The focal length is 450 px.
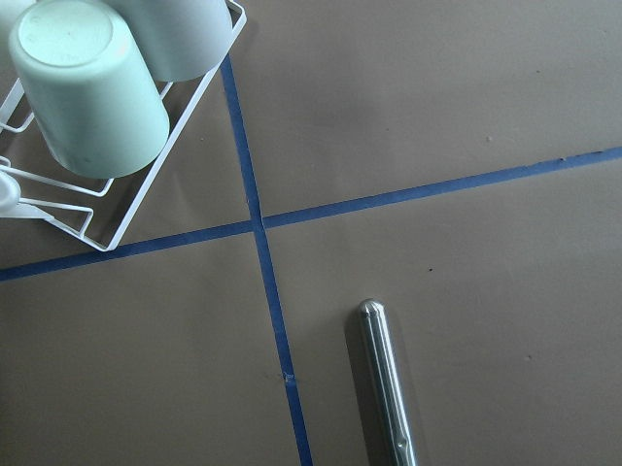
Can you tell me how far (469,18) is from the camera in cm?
37.8

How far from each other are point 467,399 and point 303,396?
0.459ft

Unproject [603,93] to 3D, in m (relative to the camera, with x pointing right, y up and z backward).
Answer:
(0.249, 0.121, -0.384)

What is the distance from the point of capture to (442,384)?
0.384m

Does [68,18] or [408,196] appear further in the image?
[408,196]

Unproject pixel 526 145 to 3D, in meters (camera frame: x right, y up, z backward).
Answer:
(0.182, 0.077, -0.383)

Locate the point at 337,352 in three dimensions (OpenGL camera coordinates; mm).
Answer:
(22, -99, -381)

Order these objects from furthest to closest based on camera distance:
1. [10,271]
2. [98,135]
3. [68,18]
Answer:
[10,271] → [98,135] → [68,18]

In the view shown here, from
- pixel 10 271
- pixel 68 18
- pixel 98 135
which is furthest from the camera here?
pixel 10 271

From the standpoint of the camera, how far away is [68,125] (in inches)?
9.60

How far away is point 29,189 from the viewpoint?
1.215ft

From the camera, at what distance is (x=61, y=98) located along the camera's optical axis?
0.228 metres

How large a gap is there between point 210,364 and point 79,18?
0.877 ft

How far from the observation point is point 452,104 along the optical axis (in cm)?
38.0

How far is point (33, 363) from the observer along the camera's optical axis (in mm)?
373

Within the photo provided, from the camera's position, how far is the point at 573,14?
381mm

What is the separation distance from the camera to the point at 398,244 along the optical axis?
15.01 inches

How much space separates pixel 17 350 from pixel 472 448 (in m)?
0.392

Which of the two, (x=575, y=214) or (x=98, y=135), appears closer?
(x=98, y=135)

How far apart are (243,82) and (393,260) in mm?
194

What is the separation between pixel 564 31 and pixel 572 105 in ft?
0.206
